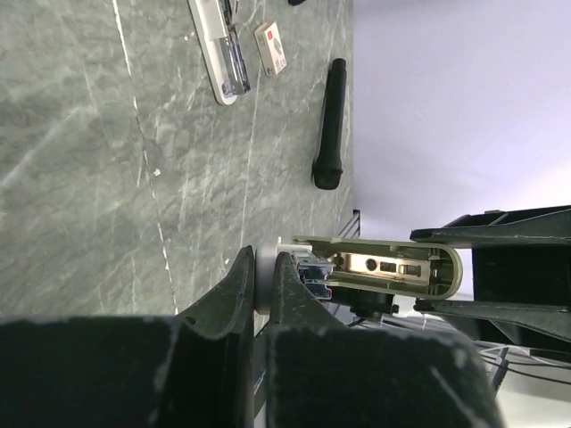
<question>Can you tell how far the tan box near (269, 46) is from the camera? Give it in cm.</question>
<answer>40.2</answer>
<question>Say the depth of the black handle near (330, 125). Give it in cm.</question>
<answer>59.3</answer>
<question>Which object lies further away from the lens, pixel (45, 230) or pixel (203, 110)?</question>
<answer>pixel (203, 110)</answer>
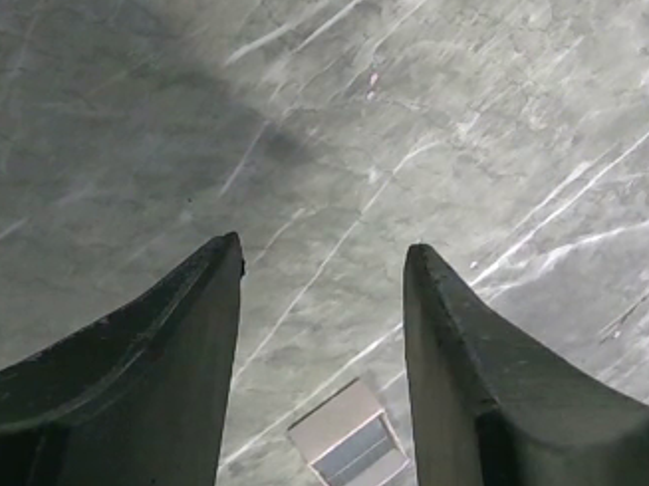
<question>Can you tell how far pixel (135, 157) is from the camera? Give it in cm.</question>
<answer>15.4</answer>
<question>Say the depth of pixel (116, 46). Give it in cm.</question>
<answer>13.6</answer>
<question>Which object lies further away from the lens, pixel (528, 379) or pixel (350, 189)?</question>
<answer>pixel (350, 189)</answer>
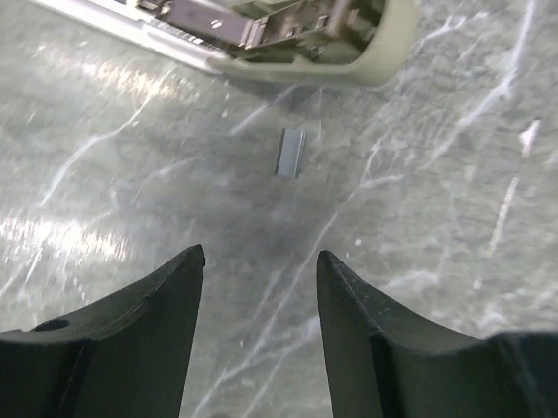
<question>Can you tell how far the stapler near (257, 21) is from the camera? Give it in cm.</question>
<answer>15.5</answer>
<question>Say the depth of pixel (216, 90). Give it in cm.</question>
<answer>20.3</answer>
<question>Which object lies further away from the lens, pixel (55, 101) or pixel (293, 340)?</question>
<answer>pixel (293, 340)</answer>
